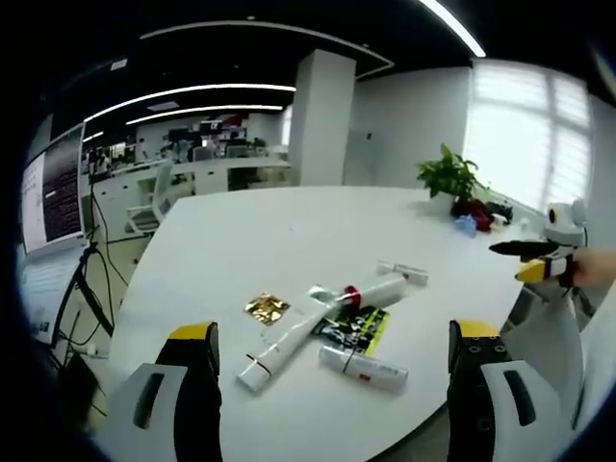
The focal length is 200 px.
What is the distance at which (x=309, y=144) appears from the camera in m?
2.605

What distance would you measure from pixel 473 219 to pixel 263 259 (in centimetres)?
89.5

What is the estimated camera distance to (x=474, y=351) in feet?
0.218

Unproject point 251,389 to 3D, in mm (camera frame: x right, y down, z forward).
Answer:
(-97, 193, 192)

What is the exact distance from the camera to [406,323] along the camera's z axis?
0.324m

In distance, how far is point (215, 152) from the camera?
10.889 feet

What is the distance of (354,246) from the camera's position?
0.573 metres

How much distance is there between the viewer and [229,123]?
15.661ft

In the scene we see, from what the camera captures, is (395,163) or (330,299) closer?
(330,299)

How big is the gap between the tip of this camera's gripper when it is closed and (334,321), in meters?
0.215

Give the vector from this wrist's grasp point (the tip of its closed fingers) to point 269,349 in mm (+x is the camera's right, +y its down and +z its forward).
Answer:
(-73, 96, 105)

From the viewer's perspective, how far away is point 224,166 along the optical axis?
6.728ft

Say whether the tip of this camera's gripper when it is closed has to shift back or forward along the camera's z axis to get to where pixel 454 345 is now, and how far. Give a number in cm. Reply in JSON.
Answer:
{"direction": "back", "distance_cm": 4.1}

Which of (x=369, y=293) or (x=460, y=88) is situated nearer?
(x=369, y=293)

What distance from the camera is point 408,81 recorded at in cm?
217.5

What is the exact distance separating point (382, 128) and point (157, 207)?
3.120 meters

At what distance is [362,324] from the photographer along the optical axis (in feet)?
1.039

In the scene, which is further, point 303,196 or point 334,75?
point 334,75

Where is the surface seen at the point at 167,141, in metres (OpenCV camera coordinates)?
(-3.913, -2.327, 3.406)

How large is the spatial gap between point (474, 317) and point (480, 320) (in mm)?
19

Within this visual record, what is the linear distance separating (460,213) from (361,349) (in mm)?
1041

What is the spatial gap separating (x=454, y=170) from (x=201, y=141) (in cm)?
489.0

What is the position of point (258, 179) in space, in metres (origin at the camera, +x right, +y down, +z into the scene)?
(-1.165, -0.967, 3.185)

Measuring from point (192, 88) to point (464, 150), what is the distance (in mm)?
5203

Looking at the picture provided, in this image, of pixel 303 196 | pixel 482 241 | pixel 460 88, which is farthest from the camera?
pixel 460 88

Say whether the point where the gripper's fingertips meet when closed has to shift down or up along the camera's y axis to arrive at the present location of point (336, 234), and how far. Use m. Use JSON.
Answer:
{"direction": "up", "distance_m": 0.059}

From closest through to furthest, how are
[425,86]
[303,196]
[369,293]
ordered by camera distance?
1. [369,293]
2. [303,196]
3. [425,86]
